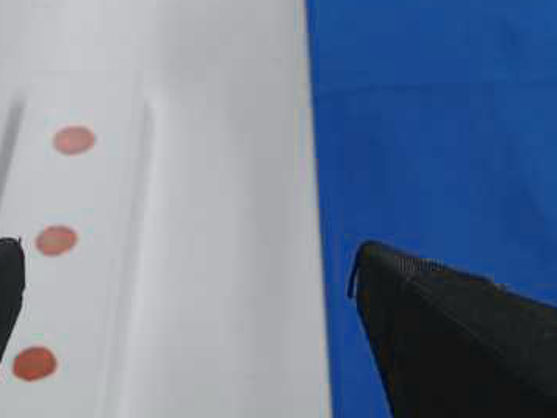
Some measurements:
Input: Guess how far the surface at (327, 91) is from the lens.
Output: 50.3 cm
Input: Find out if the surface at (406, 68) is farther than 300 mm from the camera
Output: Yes
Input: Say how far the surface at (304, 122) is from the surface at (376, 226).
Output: 7.2 cm
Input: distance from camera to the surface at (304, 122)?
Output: 48.5 cm
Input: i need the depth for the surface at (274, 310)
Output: 40.7 cm
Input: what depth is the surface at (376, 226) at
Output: 44.2 cm
